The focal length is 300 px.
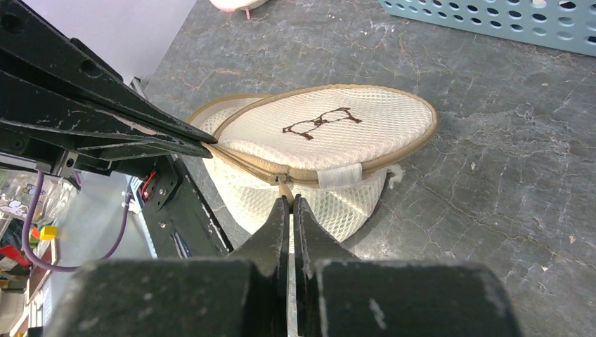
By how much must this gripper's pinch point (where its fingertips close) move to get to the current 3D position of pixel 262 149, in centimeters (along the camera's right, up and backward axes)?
(-1.9, 2.9, -3.5)

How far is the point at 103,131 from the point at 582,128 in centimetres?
29.1

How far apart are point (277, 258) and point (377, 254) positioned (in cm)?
20.3

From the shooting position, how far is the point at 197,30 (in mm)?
587

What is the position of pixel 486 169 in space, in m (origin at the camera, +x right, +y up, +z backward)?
(0.141, 0.000, -0.225)

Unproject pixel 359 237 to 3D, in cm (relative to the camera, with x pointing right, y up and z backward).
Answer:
(5.6, -6.1, -27.1)

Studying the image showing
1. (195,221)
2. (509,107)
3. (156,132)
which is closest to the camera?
(156,132)

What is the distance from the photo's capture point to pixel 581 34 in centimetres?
18.9

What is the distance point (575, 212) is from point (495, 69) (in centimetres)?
12.0

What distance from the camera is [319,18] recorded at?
15.05 inches

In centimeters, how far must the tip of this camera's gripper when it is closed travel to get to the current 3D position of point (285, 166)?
2.6

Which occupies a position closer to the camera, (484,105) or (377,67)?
(484,105)

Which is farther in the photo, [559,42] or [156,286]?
[559,42]

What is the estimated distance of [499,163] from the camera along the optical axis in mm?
221

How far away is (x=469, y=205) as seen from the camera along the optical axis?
225 mm

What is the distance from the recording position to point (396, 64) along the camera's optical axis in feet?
0.971

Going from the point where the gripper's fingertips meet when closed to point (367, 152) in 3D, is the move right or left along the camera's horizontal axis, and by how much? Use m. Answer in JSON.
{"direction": "right", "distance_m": 0.042}

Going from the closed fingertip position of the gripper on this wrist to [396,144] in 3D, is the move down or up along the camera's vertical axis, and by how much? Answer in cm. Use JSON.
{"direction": "up", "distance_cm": 3.1}

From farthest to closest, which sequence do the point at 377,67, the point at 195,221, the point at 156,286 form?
the point at 195,221
the point at 377,67
the point at 156,286

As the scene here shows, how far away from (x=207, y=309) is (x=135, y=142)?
0.179 m

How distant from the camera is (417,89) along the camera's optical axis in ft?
0.905

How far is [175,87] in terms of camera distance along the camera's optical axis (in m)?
0.575

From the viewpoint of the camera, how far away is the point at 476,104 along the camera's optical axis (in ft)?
0.792

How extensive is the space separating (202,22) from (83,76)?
0.500 metres

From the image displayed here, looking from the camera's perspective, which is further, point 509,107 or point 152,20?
point 152,20

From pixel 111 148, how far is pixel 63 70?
0.068 m

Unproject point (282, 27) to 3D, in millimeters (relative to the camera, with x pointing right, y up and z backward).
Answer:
(-20, 199, -424)
